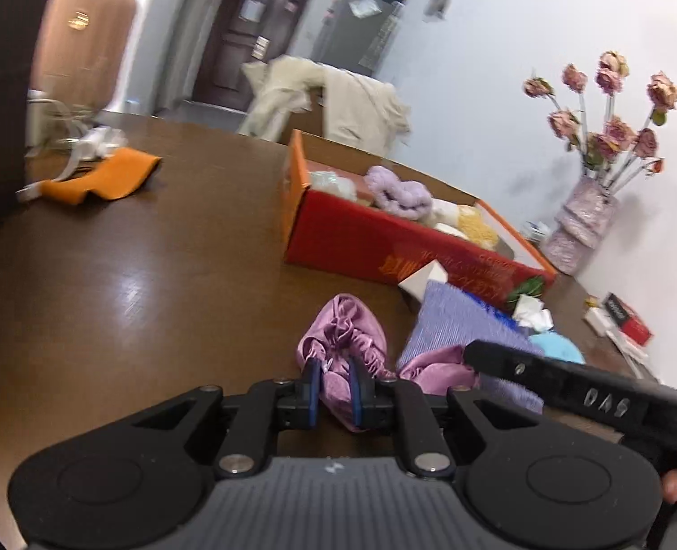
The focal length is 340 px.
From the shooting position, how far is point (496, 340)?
0.242 m

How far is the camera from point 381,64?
2.513m

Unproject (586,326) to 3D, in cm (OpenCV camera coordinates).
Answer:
(45.3, 9.0, 48.1)

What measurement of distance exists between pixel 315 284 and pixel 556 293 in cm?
50.4

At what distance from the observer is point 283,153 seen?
55.1 centimetres

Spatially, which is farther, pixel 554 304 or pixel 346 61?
pixel 346 61

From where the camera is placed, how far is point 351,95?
1028 mm

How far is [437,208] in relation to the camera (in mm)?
464

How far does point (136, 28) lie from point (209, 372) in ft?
9.203

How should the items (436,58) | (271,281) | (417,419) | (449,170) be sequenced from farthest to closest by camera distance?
(436,58) → (449,170) → (271,281) → (417,419)

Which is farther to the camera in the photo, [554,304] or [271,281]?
[554,304]

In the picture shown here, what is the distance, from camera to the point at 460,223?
0.470 meters

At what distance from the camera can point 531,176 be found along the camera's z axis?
94.1 centimetres

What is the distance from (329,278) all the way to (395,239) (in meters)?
0.067

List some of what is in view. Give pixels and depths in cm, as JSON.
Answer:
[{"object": "red cardboard box", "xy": [373, 249], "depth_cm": 29.0}, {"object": "flower vase", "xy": [584, 222], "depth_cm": 62.9}, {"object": "pink satin cloth", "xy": [344, 332], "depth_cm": 16.9}]

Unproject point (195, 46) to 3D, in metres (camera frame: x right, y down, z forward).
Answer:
(-1.858, -2.993, 3.320)

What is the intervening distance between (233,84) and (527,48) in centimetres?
404.5

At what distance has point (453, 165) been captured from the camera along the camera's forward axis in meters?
1.381
